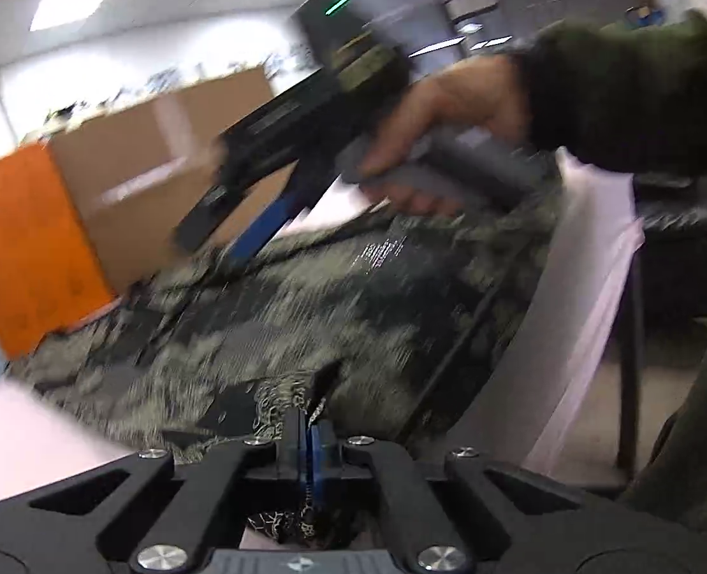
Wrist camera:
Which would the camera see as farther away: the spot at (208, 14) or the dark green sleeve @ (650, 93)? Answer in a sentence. Depth comparison of the spot at (208, 14) and the dark green sleeve @ (650, 93): the farther is the spot at (208, 14).
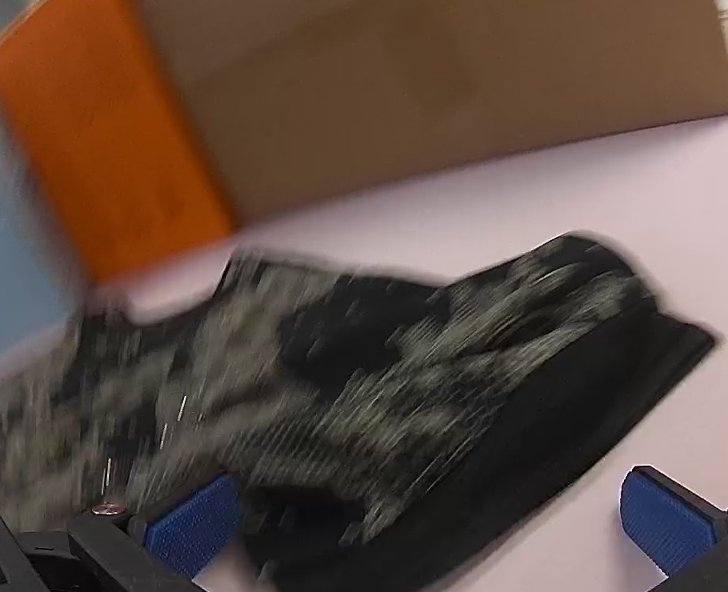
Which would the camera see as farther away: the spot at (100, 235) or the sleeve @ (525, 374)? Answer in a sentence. Depth comparison of the spot at (100, 235) and the sleeve @ (525, 374): the farther is the spot at (100, 235).
